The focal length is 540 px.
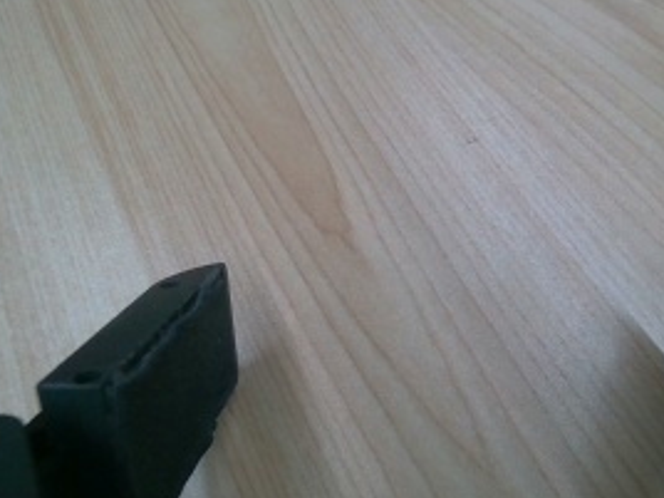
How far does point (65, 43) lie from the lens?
0.509ft

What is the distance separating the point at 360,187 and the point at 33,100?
8.7cm

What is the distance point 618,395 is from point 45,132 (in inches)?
5.51

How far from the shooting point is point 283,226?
118mm

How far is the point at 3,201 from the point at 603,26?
0.154m

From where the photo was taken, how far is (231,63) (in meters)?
0.145

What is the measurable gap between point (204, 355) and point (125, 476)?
0.021 m

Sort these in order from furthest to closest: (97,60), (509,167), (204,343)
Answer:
(97,60) → (509,167) → (204,343)

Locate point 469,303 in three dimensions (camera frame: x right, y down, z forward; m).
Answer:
(0.027, 0.011, 0.104)

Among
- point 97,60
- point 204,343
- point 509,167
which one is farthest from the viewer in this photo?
point 97,60

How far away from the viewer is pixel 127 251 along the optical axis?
120 millimetres

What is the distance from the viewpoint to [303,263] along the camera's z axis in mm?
113

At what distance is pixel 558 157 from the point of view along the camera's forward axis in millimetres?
118

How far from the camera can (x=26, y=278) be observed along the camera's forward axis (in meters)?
0.119

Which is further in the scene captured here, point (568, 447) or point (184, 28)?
point (184, 28)

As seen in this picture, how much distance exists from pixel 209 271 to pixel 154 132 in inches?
2.48

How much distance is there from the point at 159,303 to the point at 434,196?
6.4 centimetres

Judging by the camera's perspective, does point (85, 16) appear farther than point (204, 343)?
Yes

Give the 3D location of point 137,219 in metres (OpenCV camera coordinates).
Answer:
(-0.041, -0.006, 0.124)

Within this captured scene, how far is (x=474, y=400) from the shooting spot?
9.5cm

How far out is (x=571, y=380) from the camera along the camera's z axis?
0.094 meters

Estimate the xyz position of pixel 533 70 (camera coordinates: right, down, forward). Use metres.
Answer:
(0.052, -0.046, 0.132)

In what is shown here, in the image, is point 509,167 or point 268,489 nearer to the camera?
point 268,489
